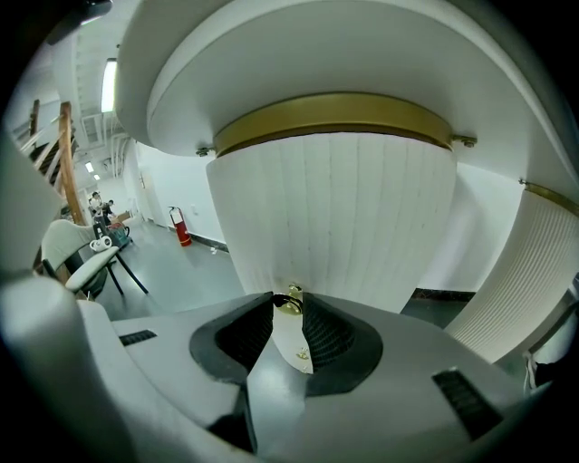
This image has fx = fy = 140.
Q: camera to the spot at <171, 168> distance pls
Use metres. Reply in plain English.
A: The spot at <171, 168> is at a depth of 1.131m.
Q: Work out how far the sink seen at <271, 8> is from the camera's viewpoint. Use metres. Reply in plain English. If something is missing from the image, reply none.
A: none
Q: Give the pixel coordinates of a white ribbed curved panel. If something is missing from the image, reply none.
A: <334, 217>
